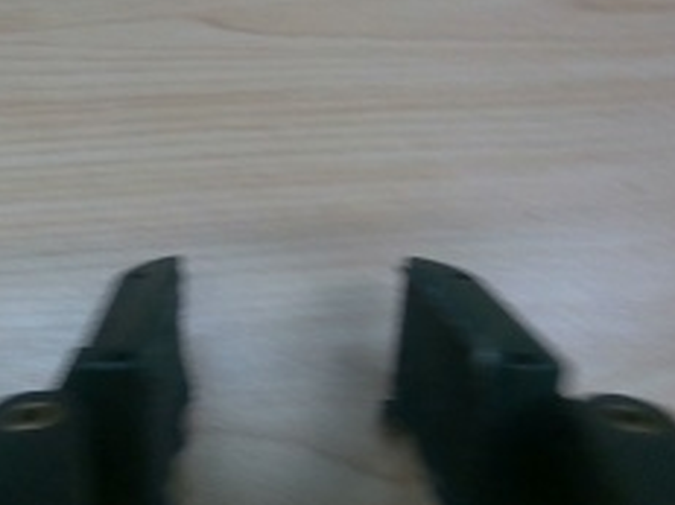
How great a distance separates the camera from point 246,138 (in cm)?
15.8

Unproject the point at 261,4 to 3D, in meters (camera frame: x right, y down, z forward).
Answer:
(-0.022, -0.070, 0.181)

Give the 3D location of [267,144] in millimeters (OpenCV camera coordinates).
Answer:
(-18, -27, 158)

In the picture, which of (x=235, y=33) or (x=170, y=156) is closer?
(x=170, y=156)

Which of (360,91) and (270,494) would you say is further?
(360,91)

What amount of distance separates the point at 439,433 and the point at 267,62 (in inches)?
4.58

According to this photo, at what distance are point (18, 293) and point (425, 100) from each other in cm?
11.1

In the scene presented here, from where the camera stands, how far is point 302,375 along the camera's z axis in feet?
0.43

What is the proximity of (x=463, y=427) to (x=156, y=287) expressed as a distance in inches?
1.84

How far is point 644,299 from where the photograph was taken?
15.1 cm

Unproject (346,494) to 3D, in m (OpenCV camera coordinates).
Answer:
(0.002, 0.047, 0.123)

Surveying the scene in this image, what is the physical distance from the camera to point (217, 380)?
129 mm

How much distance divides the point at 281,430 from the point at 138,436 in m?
0.06

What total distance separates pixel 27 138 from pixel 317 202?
73mm

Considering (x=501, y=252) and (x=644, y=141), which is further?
(x=644, y=141)

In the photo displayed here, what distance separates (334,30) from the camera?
180mm

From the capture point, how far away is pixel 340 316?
140 millimetres

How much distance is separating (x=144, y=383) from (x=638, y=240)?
0.13 m

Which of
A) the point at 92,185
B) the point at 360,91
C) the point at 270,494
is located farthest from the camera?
the point at 360,91

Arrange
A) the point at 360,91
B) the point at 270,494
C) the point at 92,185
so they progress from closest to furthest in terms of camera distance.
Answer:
the point at 270,494
the point at 92,185
the point at 360,91

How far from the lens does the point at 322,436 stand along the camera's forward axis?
0.418 ft

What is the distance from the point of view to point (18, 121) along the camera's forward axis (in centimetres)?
15.0

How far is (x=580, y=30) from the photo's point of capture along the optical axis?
0.19 meters
